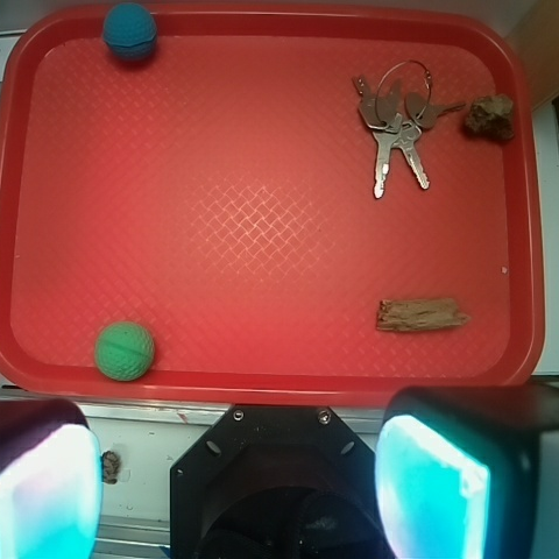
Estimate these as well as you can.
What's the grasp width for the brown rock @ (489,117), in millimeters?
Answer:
~34 mm.
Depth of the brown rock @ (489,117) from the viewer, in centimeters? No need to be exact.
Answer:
~26 cm.
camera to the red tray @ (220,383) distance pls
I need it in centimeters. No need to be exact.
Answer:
~27 cm.
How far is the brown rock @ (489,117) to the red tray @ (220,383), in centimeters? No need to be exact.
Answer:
~28 cm.
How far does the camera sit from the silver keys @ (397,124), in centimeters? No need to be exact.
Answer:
~29 cm.
